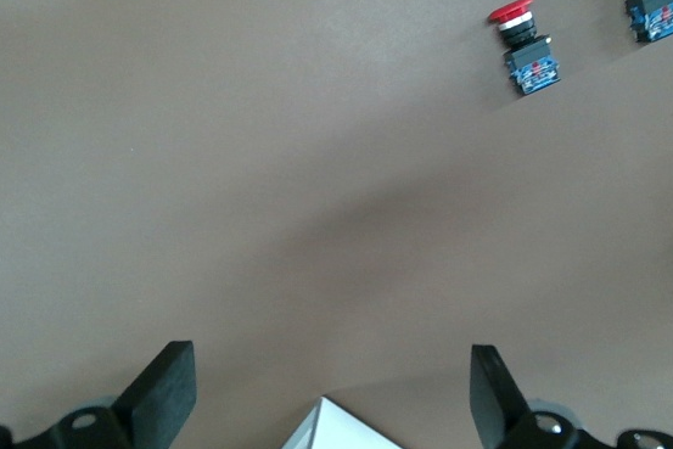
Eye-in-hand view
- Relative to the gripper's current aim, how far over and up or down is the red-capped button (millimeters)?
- right: 141 mm, up: 182 mm
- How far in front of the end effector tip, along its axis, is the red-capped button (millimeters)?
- approx. 252 mm
